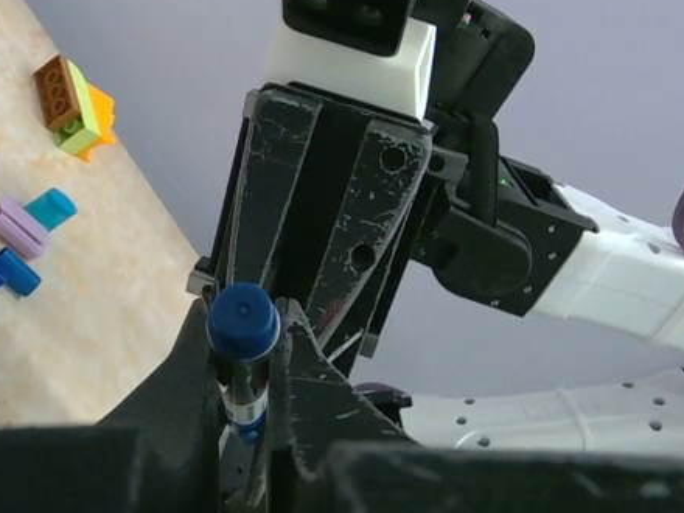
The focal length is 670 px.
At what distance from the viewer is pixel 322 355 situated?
0.11 metres

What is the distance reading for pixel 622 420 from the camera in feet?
1.43

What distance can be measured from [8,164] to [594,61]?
53.2cm

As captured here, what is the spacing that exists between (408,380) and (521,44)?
549 mm

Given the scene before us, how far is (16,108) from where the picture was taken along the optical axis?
1.649 feet

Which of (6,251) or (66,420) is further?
(6,251)

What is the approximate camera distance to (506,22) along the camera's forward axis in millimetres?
285

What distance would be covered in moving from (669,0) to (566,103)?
0.12 metres

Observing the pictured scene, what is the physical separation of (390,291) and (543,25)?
0.48 metres

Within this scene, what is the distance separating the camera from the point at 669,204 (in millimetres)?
703

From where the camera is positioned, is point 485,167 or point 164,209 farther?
point 164,209

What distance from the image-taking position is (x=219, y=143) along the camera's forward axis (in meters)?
0.71

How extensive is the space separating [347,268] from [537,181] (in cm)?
18.7

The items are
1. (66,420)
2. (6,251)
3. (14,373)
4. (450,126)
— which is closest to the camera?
(66,420)

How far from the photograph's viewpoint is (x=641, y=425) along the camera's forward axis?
432 mm

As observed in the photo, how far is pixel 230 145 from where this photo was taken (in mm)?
707

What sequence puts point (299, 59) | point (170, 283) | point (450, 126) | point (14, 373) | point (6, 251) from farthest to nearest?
point (170, 283)
point (6, 251)
point (14, 373)
point (450, 126)
point (299, 59)

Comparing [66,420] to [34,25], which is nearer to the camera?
[66,420]

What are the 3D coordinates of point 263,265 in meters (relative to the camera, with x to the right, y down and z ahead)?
(-0.026, 0.003, 0.217)

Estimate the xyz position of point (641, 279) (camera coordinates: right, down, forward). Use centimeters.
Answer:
(14.7, 1.1, 35.6)

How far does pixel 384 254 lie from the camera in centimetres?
24.1

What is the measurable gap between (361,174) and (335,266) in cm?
3.1

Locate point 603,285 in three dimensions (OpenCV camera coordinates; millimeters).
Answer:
(128, 14, 353)
